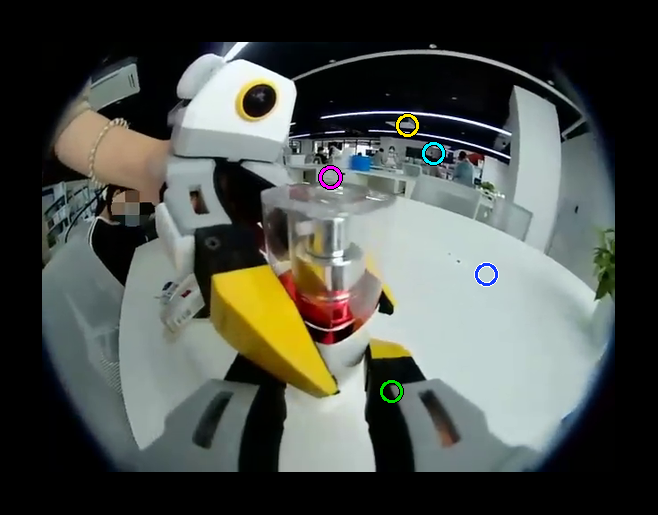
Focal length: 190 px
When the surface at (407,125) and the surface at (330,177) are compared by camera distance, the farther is the surface at (407,125).
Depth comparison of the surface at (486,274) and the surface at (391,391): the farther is the surface at (486,274).
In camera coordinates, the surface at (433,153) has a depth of 3.70 m.
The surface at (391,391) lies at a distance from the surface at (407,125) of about 6.22 m.
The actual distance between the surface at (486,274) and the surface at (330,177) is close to 2.80 m.
